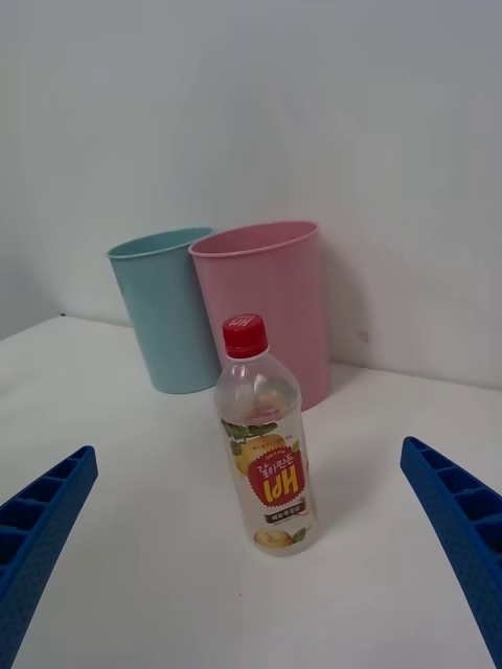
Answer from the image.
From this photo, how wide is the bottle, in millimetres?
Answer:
~60 millimetres.
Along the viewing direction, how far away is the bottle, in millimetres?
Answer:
~303 millimetres.
